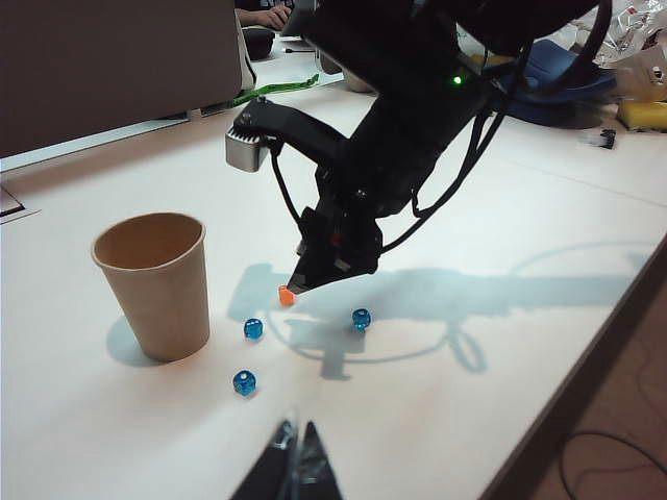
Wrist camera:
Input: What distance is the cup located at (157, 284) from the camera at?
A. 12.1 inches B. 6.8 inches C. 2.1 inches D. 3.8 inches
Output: A. 12.1 inches
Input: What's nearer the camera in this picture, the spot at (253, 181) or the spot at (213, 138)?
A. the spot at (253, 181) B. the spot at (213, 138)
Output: A. the spot at (253, 181)
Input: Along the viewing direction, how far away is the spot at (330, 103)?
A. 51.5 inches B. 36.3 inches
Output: B. 36.3 inches
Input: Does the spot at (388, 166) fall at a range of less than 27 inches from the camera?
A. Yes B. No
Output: A. Yes
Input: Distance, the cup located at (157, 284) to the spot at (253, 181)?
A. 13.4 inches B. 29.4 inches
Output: A. 13.4 inches
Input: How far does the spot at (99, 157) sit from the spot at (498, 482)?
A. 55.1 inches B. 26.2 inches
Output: B. 26.2 inches
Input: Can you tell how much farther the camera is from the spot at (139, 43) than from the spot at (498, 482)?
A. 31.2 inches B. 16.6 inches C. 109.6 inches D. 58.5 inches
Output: B. 16.6 inches
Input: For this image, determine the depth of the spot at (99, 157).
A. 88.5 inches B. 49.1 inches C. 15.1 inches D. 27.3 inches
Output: D. 27.3 inches
